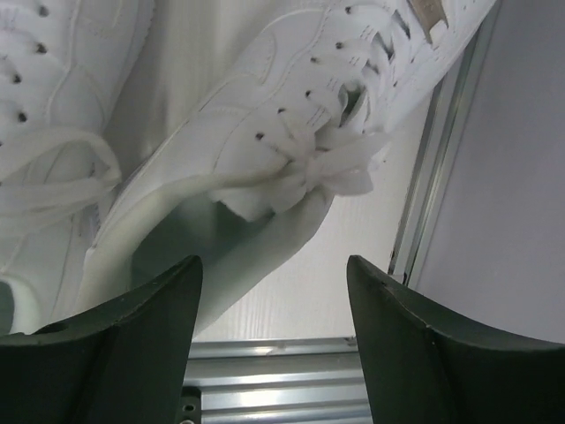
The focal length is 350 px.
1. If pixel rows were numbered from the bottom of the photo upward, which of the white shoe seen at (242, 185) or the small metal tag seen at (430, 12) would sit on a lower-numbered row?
the white shoe
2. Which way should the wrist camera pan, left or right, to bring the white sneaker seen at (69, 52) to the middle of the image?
left
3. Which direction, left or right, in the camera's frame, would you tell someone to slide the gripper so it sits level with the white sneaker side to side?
left
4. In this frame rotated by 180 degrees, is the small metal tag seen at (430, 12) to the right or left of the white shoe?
left
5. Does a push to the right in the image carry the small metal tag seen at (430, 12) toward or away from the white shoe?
away from
